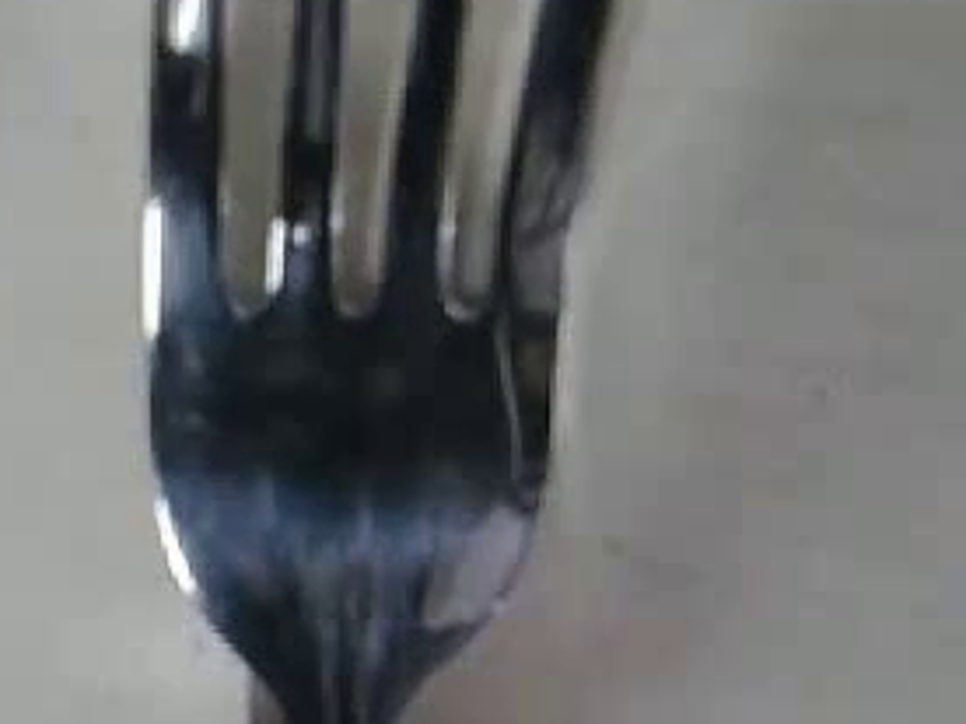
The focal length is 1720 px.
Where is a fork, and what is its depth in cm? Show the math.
Location: (351, 452)
Endpoints: (159, 472), (538, 514)
Apparent span = sqrt((538 - 159)^2 + (514 - 472)^2) = 381 px
Physical span: about 2.4 cm
Depth = focal length * physical span / apparent span = 1720 * 2.4 / 381 = 10.8 cm
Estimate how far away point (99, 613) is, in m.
0.125
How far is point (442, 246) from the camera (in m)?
0.103
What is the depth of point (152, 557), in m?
0.122
